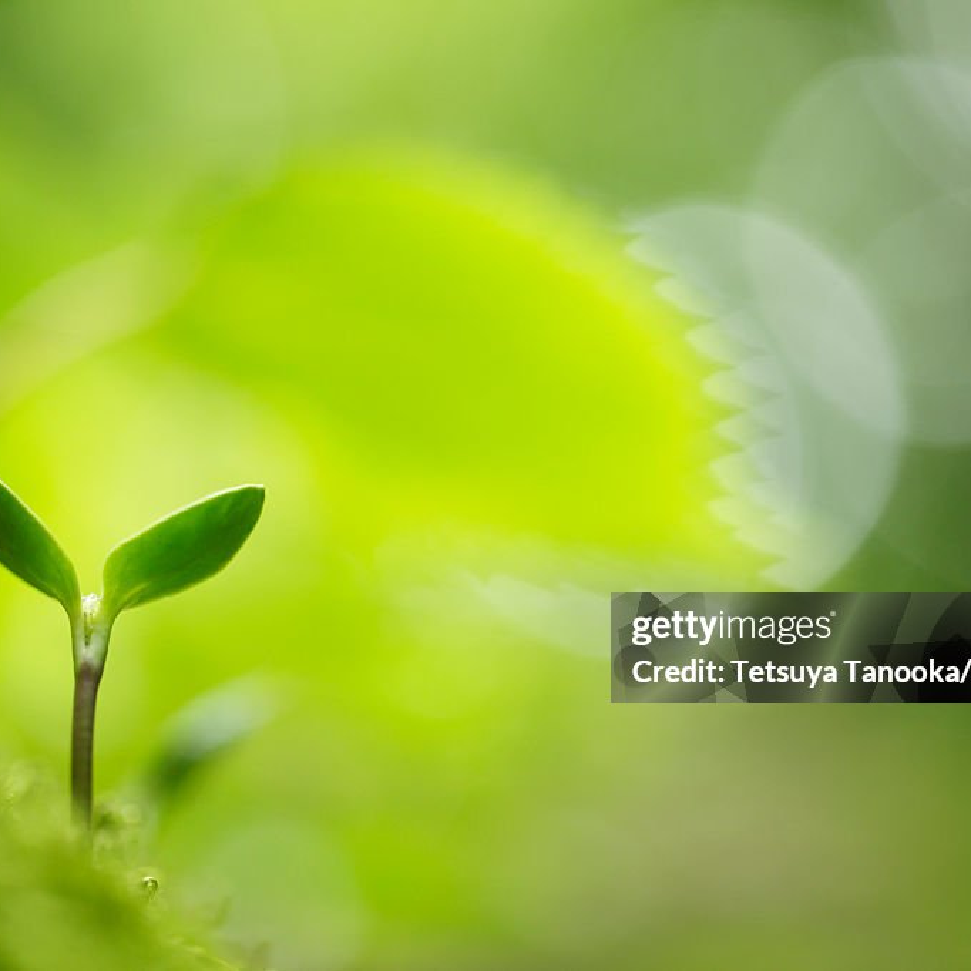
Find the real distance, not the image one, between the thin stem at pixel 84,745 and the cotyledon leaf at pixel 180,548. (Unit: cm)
1.6
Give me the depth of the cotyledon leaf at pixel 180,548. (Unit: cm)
9.0
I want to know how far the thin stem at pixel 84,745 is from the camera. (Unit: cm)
8.9
